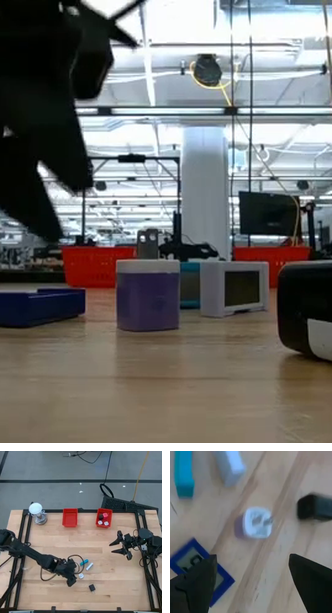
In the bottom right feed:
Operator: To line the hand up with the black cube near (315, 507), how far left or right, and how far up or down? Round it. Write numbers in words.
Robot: Eight centimetres to the right, three centimetres up
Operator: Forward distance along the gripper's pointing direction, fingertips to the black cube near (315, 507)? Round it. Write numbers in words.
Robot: Eight centimetres
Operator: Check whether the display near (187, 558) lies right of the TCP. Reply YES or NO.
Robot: NO
